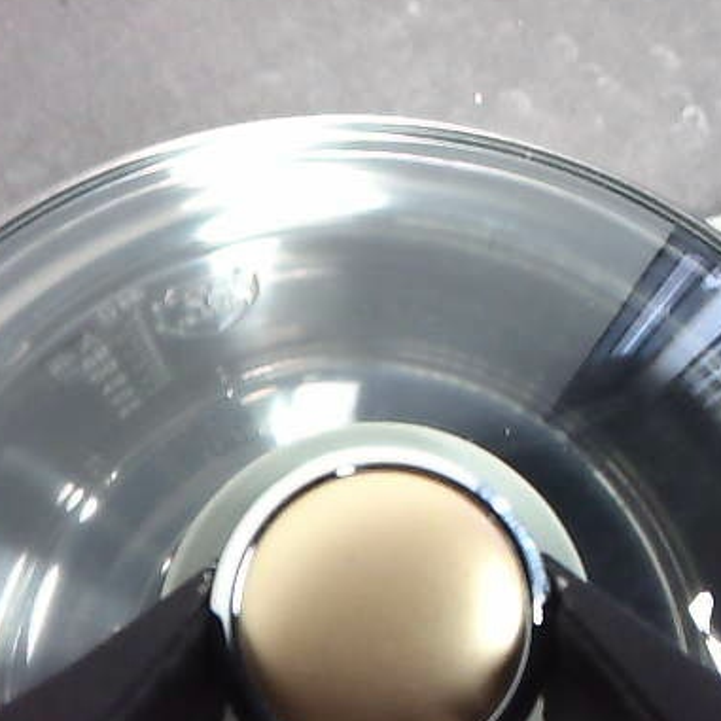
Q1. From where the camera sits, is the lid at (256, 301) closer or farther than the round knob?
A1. farther

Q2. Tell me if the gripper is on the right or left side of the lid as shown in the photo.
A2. right

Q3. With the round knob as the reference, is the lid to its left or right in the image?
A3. left

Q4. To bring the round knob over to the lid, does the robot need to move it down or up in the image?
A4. up

